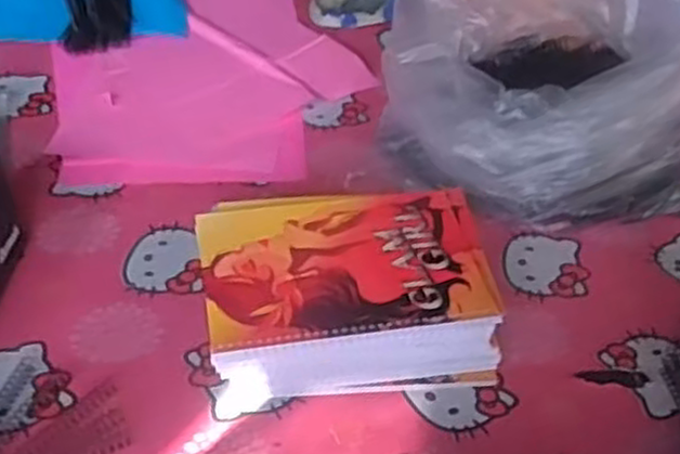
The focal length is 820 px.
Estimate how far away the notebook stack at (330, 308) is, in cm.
62.5
